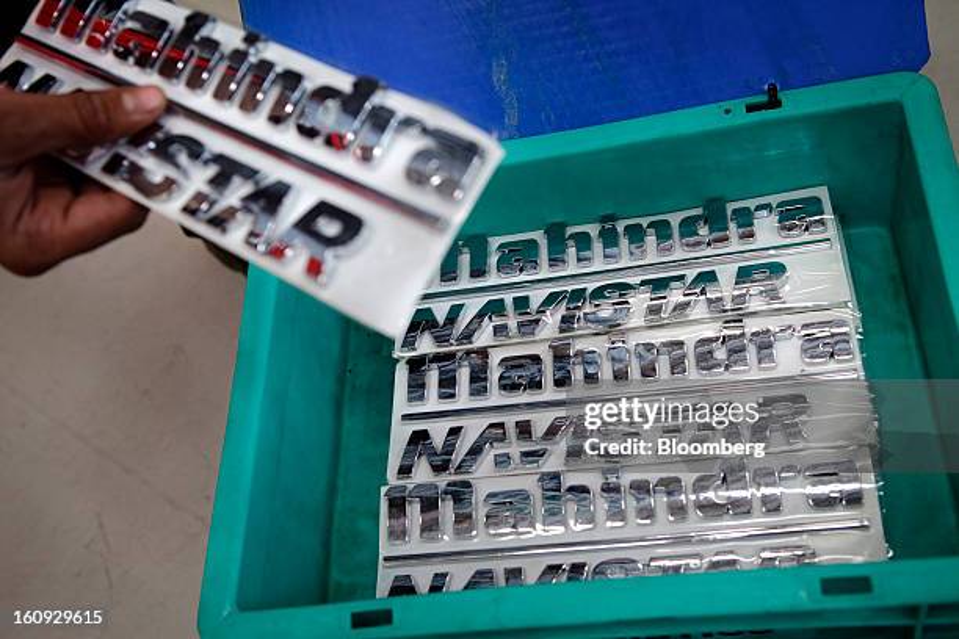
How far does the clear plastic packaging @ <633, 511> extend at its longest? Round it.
approximately 25 cm

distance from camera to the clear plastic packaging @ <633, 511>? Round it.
approximately 74 cm

